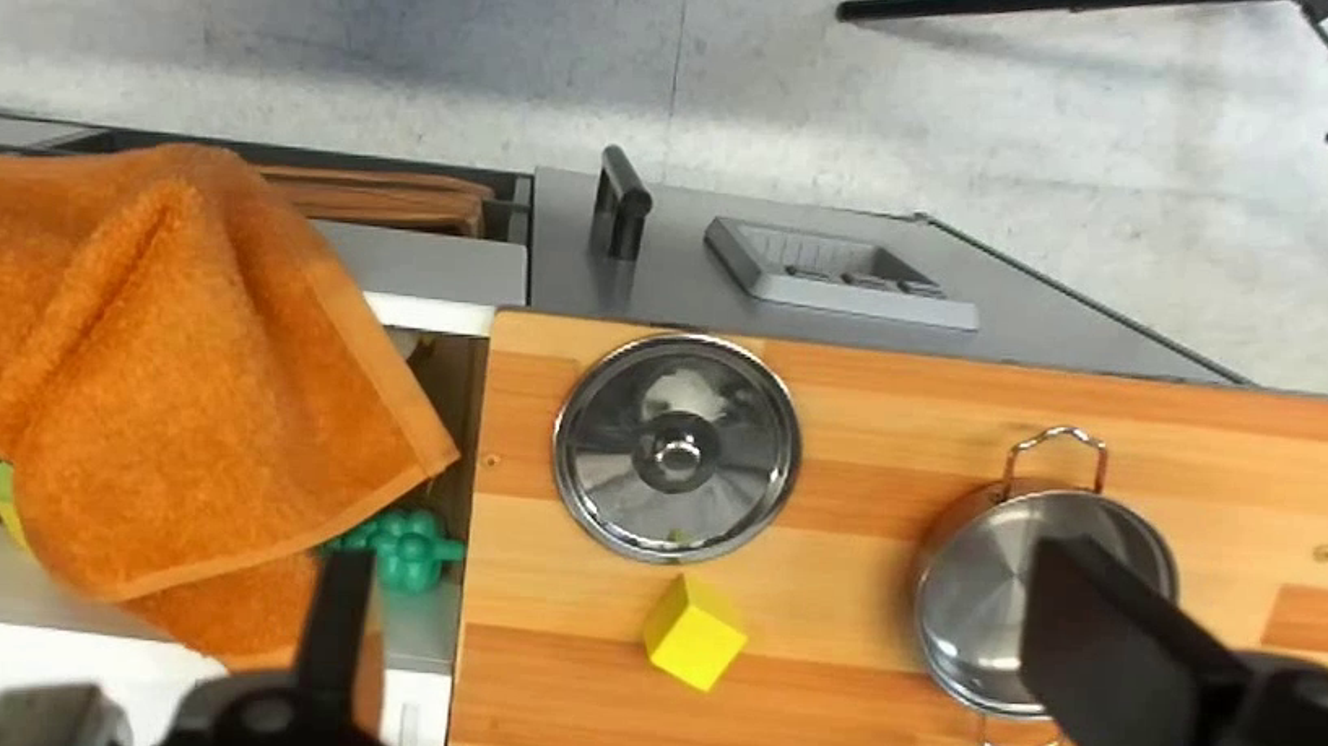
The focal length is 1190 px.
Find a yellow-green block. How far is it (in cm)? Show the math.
Location: (696, 639)
Endpoints: (666, 671), (723, 593)
Size in pixels = √((723 − 666)² + (671 − 593)²) = 97 px
Physical size ≈ 4.0 cm
Depth = focal length × physical size / size in pixels = 1190 × 4.0 / 97 = 49.1 cm
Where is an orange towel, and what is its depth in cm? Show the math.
Location: (111, 301)
Endpoints: (0, 452), (302, 219)
Size in pixels = √((302 − 0)² + (452 − 219)²) = 381 px
Physical size ≈ 15.3 cm
Depth = focal length × physical size / size in pixels = 1190 × 15.3 / 381 = 47.8 cm
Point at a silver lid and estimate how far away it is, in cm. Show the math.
Location: (675, 423)
Endpoints: (555, 448), (800, 448)
Size in pixels = 800 − 555 = 245 px
Physical size ≈ 9.8 cm
Depth = focal length × physical size / size in pixels = 1190 × 9.8 / 245 = 47.6 cm
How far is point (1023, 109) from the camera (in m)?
1.028
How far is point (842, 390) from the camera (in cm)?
47.2
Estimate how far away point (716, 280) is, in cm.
60.6
